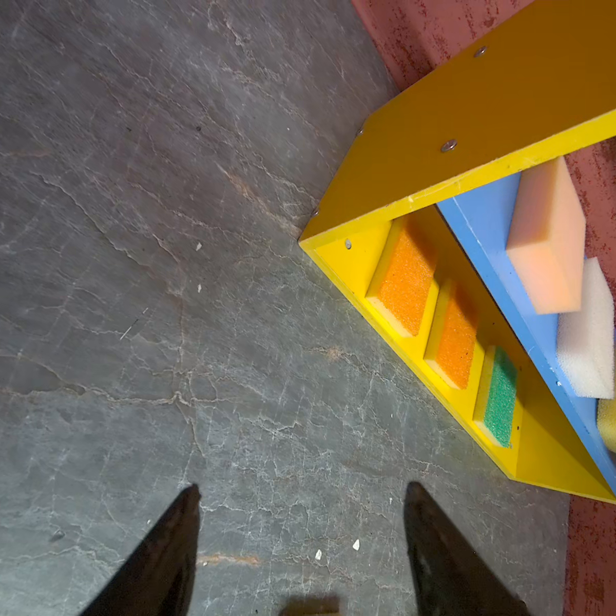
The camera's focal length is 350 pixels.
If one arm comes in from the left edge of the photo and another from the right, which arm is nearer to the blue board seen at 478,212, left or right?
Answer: Right.
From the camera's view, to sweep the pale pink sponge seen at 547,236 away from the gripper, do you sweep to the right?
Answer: Yes.
